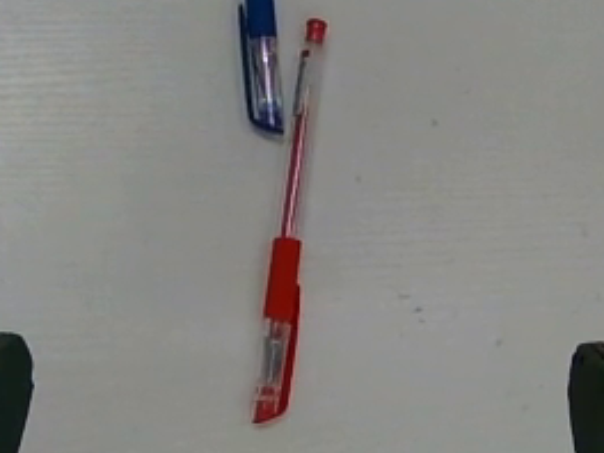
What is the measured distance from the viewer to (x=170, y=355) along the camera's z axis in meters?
0.307

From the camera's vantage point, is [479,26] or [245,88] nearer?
[245,88]

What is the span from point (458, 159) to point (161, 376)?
5.50 inches

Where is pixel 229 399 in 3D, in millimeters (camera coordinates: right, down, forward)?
(-25, 60, 310)

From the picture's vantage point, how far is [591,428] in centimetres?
13.6

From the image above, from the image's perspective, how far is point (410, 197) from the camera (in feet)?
1.113

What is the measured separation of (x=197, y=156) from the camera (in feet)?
1.049

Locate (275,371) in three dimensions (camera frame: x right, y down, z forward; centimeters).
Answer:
(-0.9, 5.1, 31.2)

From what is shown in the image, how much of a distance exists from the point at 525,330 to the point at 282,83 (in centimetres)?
13.2

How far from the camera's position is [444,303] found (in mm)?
337

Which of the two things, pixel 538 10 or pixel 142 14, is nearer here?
pixel 142 14

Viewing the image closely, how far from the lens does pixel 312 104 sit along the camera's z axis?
0.334 meters

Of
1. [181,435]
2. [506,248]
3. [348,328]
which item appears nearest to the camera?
[181,435]

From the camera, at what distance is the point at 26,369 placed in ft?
0.501

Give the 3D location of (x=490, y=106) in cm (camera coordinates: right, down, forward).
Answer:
(7.5, -4.7, 35.4)

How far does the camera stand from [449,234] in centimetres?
34.1

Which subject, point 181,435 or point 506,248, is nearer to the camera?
point 181,435

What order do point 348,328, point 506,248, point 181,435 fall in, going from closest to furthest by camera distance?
1. point 181,435
2. point 348,328
3. point 506,248

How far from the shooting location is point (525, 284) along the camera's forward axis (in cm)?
34.7

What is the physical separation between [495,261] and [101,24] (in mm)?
170

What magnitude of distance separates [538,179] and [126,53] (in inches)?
6.51

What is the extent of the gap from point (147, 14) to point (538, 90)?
157 millimetres

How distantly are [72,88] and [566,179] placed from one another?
0.635 feet
